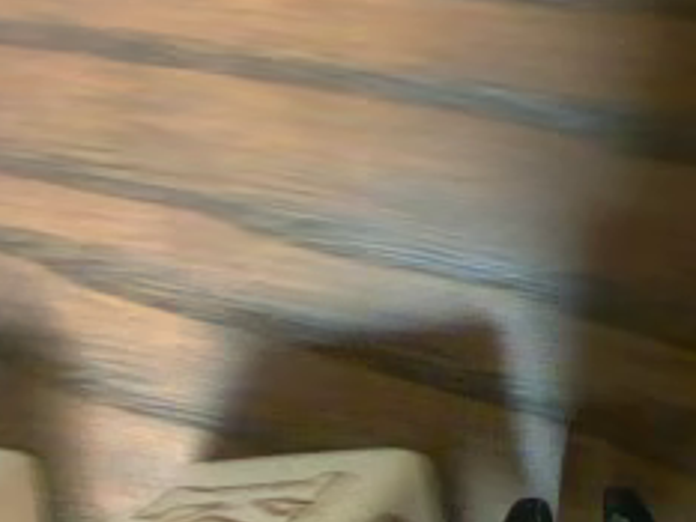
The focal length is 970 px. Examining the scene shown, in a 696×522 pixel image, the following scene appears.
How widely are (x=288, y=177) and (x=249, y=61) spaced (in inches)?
0.51

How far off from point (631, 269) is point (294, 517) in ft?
0.131

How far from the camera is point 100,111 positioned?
116 mm

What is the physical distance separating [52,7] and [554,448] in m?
0.074

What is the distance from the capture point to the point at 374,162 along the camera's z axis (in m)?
0.103

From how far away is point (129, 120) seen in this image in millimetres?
114

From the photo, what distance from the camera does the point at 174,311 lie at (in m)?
0.116

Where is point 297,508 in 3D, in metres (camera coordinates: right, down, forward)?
(-0.004, 0.023, 0.096)

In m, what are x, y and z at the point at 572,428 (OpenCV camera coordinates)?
(0.023, 0.017, 0.099)

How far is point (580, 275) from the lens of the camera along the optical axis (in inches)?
3.78

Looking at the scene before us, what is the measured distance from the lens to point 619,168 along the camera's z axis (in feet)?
0.303

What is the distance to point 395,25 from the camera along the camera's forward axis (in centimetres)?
9.9

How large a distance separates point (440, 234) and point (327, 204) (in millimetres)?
13

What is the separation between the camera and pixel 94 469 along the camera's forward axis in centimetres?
12.5

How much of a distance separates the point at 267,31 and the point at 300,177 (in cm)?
1.6

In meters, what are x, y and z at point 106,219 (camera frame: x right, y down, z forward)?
(-0.026, -0.005, 0.118)

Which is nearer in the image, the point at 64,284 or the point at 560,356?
the point at 560,356

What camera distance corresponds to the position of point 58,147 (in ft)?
0.390

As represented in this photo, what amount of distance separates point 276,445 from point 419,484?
0.019 meters
